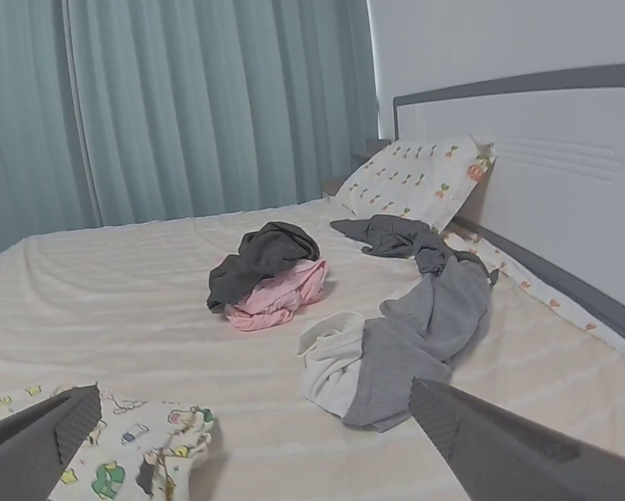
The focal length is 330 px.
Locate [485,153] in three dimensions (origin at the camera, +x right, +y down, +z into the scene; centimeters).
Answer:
(50.1, -26.3, 89.4)

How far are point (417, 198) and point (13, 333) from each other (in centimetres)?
115.5

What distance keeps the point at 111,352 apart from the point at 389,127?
1.597m

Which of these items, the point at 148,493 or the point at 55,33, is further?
the point at 55,33

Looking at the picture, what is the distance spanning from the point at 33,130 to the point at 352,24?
6.425ft

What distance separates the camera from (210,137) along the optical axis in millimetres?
1683

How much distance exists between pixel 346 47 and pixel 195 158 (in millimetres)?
1054

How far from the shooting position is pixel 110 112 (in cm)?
151.2

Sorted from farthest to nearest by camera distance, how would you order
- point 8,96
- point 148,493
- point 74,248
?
1. point 8,96
2. point 74,248
3. point 148,493

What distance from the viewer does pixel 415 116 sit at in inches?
51.99

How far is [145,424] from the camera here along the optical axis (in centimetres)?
35.5

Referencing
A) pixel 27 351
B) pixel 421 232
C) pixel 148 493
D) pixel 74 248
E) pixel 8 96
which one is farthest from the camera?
pixel 8 96

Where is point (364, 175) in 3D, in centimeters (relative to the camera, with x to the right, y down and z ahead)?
(22.2, -30.6, 137.2)

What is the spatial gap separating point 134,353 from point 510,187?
97.8cm

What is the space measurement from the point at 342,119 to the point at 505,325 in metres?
1.507

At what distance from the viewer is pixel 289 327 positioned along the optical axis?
0.642 metres

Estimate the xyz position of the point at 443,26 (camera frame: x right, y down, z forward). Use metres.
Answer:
(0.488, -0.757, 0.995)

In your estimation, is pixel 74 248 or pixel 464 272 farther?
pixel 74 248

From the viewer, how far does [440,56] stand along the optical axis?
1.063 m

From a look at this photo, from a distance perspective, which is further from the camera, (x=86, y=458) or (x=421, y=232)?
(x=421, y=232)

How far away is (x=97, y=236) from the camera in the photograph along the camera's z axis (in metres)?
1.303

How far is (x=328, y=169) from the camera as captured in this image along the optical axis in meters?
1.889

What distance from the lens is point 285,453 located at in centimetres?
38.5
